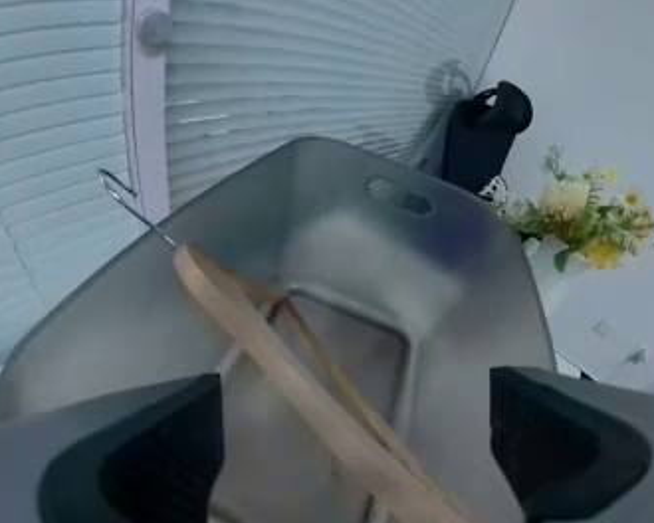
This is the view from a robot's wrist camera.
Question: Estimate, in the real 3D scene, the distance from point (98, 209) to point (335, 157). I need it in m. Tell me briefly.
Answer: Roughly 0.279 m.

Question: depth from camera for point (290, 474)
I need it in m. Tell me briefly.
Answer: Roughly 0.286 m from the viewpoint.

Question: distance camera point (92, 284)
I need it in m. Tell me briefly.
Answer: That's 0.133 m.

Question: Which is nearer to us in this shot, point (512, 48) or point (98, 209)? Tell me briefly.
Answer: It looks like point (98, 209) is nearer.

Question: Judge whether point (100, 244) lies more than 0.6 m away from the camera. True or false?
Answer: False.

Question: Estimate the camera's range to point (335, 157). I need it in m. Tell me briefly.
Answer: 0.330 m or so.

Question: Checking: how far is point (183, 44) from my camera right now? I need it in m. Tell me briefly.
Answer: Somewhere near 0.252 m.

